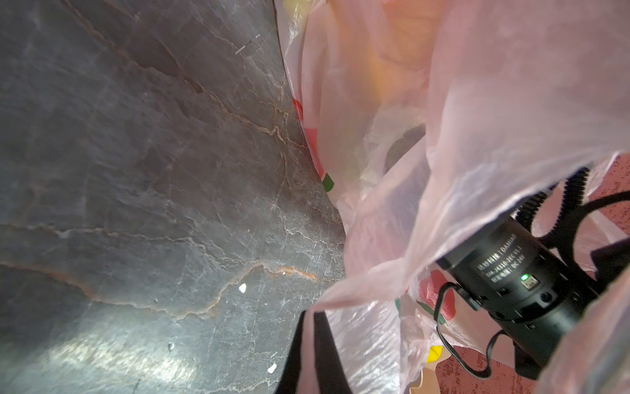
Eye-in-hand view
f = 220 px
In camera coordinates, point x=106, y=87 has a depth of 0.098 m.
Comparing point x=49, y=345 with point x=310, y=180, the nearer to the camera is point x=49, y=345.
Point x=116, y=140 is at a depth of 0.102 m.
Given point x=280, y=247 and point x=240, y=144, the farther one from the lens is point x=280, y=247.
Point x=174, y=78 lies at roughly 0.116 m from the camera.
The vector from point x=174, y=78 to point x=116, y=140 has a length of 0.041 m.
